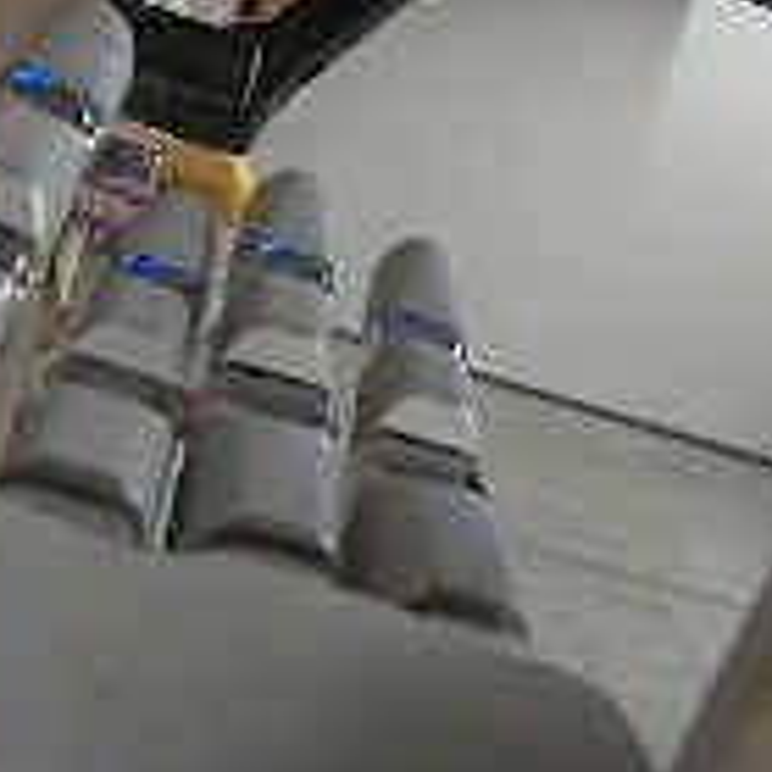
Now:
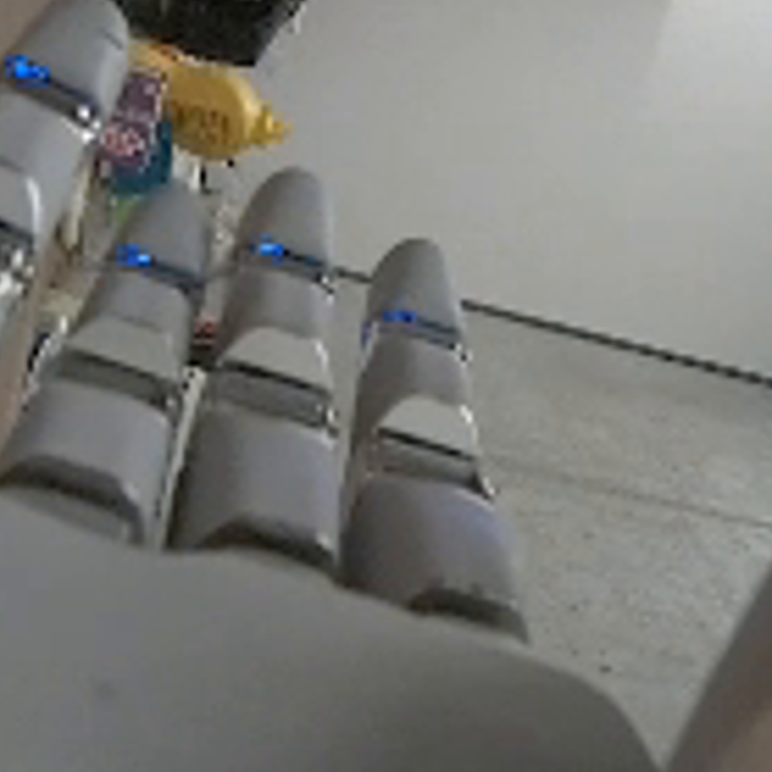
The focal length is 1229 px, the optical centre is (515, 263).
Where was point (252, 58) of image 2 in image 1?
[245, 147]
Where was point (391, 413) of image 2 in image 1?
on the gripper
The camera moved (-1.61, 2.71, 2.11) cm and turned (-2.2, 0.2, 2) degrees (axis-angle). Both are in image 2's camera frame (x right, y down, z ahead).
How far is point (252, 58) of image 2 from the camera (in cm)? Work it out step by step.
Match in image 1: (245, 147)
Lens distortion: small, but non-square pixels can throw off triangulation
Depth ~ 84.3 cm
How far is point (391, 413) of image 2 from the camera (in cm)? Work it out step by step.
Match in image 1: it moves with the camera, so can't triangulate
Depth ~ 14.2 cm
